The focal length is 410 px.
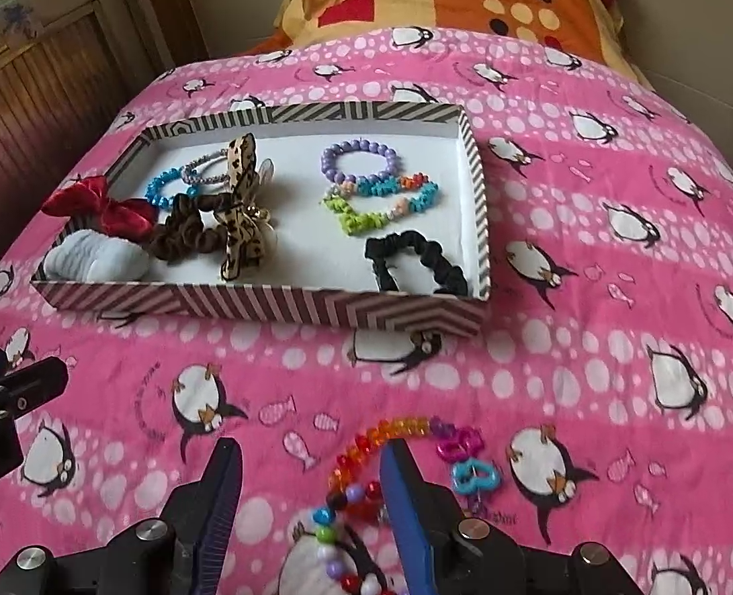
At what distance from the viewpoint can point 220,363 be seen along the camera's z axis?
23.3 cm

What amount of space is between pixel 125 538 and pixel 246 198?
0.891ft

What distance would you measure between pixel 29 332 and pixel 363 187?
0.30 meters

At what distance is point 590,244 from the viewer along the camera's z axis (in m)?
0.28

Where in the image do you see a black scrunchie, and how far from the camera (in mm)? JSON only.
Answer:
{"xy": [414, 262], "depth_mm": 271}

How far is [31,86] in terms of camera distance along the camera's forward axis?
415 millimetres

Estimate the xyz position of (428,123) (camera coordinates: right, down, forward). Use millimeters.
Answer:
(61, -162, 360)

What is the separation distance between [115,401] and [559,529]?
0.27 metres

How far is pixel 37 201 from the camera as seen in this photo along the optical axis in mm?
482

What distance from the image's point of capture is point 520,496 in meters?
0.18

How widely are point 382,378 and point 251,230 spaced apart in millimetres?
132

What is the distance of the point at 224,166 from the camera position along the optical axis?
0.37m

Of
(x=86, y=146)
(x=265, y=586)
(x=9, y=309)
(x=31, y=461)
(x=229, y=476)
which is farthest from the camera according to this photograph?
(x=86, y=146)

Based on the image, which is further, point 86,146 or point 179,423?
point 86,146

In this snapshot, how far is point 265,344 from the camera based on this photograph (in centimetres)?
24.0

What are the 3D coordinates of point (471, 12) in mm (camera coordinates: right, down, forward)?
(161, -399, 467)

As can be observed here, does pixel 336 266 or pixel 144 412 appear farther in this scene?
pixel 336 266

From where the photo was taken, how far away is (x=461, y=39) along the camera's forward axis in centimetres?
44.1

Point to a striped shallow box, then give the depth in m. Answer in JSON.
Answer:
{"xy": [260, 305], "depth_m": 0.232}

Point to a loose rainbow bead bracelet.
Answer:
(367, 473)
